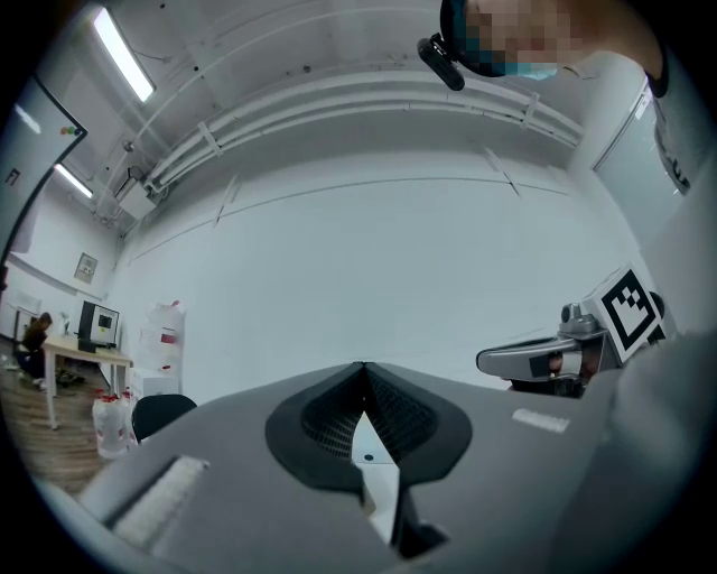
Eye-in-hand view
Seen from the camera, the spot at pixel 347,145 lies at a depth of 131.5 centimeters.
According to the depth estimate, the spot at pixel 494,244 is 80.6 centimeters from the camera.
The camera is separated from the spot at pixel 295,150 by 138.5 centimeters.
